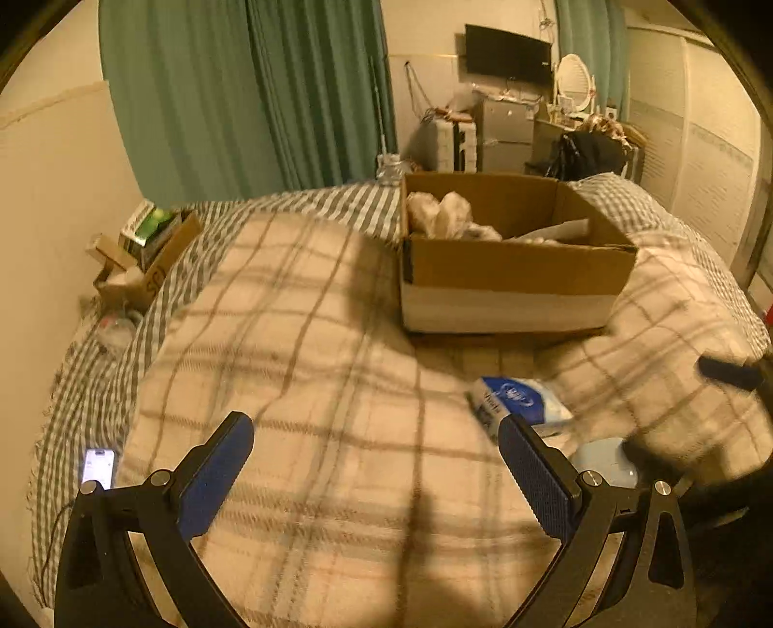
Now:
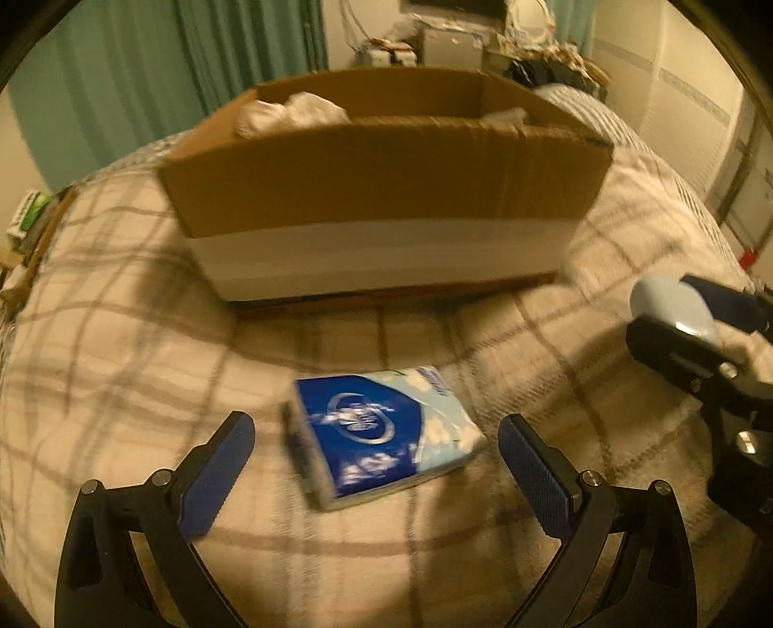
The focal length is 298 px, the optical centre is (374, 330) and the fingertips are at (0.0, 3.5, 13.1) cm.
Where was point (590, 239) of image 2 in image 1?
[625, 305]
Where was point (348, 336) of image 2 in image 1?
[480, 363]
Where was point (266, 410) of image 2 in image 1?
[456, 393]
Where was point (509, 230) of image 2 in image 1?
[577, 301]
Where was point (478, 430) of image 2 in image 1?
[567, 410]
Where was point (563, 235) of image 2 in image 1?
[608, 304]
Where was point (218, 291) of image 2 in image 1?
[406, 323]
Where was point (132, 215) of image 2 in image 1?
[309, 253]
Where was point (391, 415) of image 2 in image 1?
[530, 395]
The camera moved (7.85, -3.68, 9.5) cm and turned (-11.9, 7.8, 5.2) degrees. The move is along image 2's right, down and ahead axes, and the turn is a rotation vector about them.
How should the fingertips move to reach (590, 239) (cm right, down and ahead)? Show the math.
In image 1: (625, 305)
Lens distortion: too large to triangulate
Depth ≈ 16.5 cm
Right of the camera ≈ 15.5 cm
Down from the camera ≈ -6.5 cm
Offset = (right, down, depth) − fingertips = (15.5, -6.5, 16.5) − (0.0, 3.5, 13.1) = (15.5, -10.0, 3.4) cm
Would the fingertips close on that exact spot? no
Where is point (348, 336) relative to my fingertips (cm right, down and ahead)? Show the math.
In image 1: (480, 363)
Lens distortion: too large to triangulate
Depth ≈ 18.2 cm
Right of the camera = (x − centre x) × depth ÷ focal length = (348 − 374) × 18.2 ÷ 298 = -1.6 cm
Down from the camera = (y − centre y) × depth ÷ focal length = (336 − 330) × 18.2 ÷ 298 = 0.4 cm
Offset = (right, down, depth) − fingertips = (-1.6, 0.4, 18.2) − (0.0, 3.5, 13.1) = (-1.6, -3.1, 5.1) cm
Would the fingertips close on that exact spot? no
